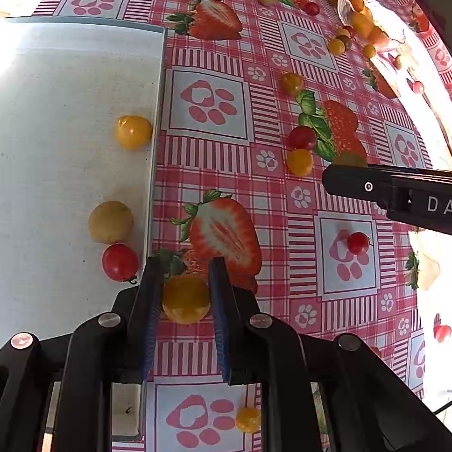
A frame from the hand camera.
Operator: What's the minimum gripper opening that fits around the yellow cherry tomato at pixel (132,130) (cm)?
Robot: Approximately 2.5cm.
